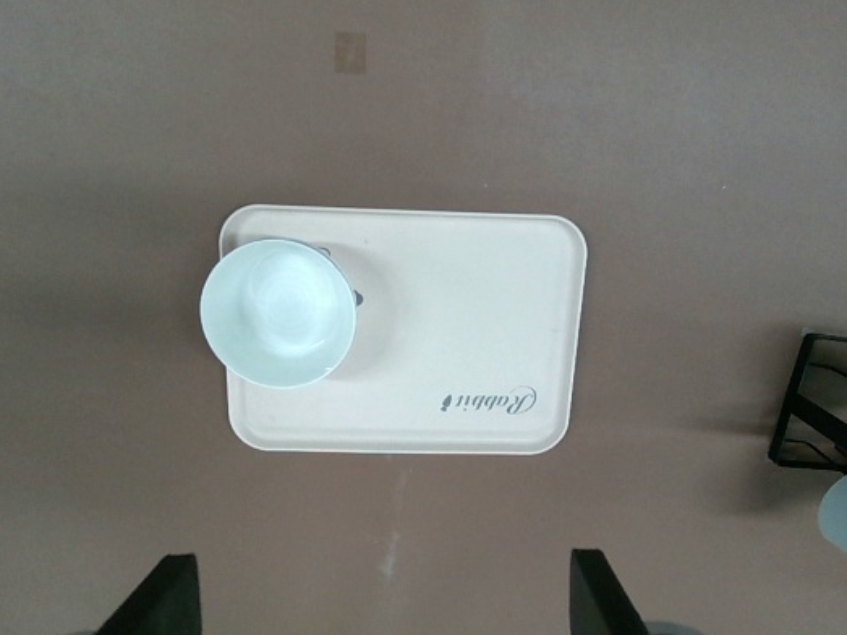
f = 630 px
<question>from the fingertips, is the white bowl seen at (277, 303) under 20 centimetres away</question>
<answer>No</answer>
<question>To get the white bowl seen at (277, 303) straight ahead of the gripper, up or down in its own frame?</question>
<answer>Up</answer>
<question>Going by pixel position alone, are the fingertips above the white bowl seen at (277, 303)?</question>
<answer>No</answer>
